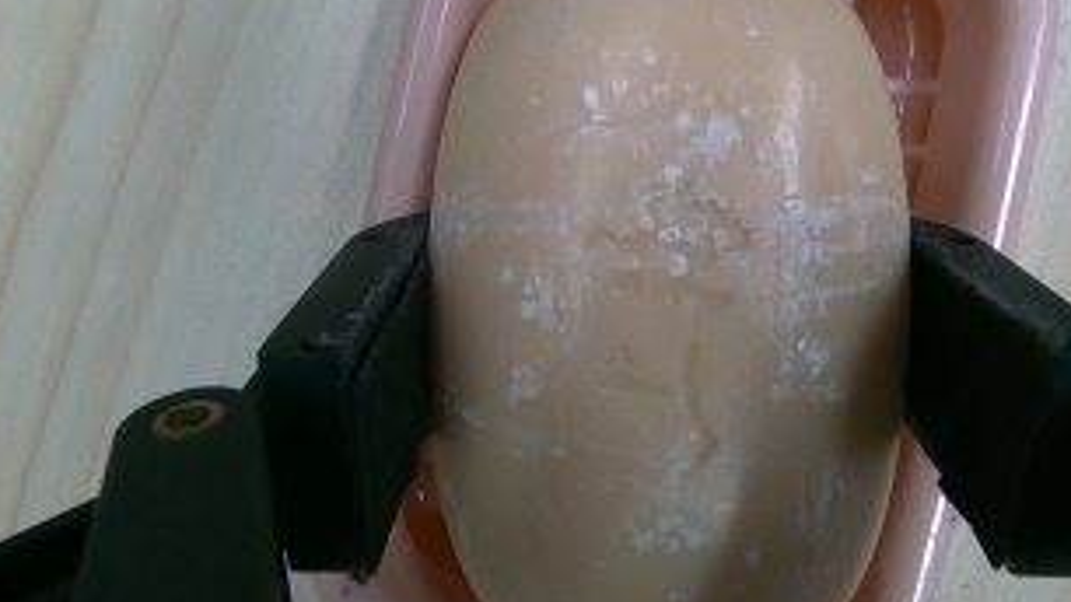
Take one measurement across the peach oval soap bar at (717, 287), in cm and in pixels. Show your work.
Physical span ≈ 5.0 cm
Edge pixels: (435, 287), (904, 287)
Apparent span = 904 - 435 = 469 px
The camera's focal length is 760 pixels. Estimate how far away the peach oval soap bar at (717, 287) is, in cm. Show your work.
Depth = focal length * physical span / apparent span = 760 * 5.0 / 469 = 8.1 cm
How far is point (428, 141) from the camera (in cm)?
10.1
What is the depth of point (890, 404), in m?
0.082
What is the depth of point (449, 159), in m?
0.083
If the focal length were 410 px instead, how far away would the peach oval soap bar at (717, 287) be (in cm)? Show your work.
Depth = focal length * physical span / apparent span = 410 * 5.0 / 469 = 4.4 cm
